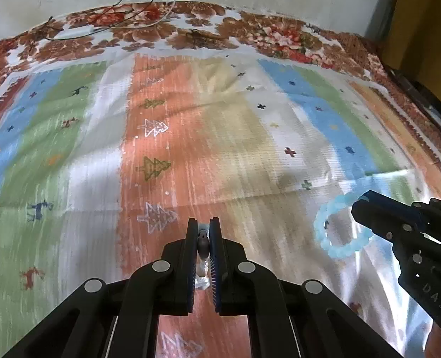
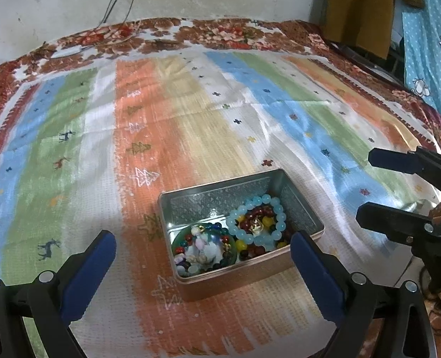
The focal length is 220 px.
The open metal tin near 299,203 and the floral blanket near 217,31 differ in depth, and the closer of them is the open metal tin.
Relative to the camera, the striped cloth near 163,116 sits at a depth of 40.0 centimetres.
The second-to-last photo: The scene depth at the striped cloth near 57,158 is 22.7 centimetres.
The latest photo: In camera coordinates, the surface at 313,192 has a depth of 29.3 centimetres.
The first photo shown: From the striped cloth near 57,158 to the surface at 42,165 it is 2.3 centimetres.
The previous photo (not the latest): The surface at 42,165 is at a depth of 21.4 centimetres.
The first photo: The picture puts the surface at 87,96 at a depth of 31.0 centimetres.
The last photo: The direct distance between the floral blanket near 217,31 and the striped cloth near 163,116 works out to 71.7 centimetres.
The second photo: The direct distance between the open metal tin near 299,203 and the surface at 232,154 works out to 15.7 centimetres.
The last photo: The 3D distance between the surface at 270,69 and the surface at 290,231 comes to 60.2 centimetres.
